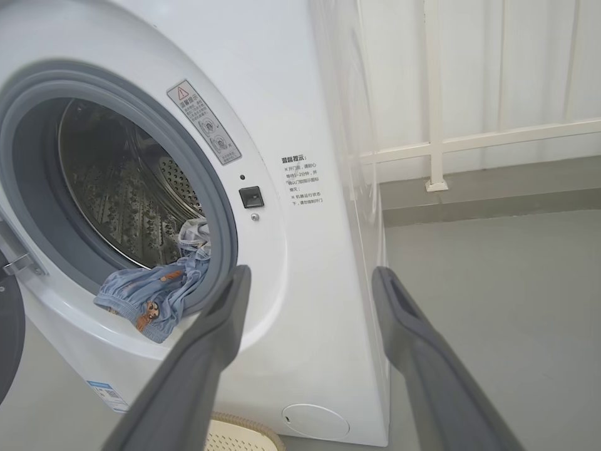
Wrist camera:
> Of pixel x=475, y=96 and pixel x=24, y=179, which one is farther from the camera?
pixel x=475, y=96
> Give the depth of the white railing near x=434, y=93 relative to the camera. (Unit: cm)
100.5
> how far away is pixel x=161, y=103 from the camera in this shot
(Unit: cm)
29.6
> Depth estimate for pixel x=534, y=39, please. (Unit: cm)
90.0
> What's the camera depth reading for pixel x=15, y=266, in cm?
43.8
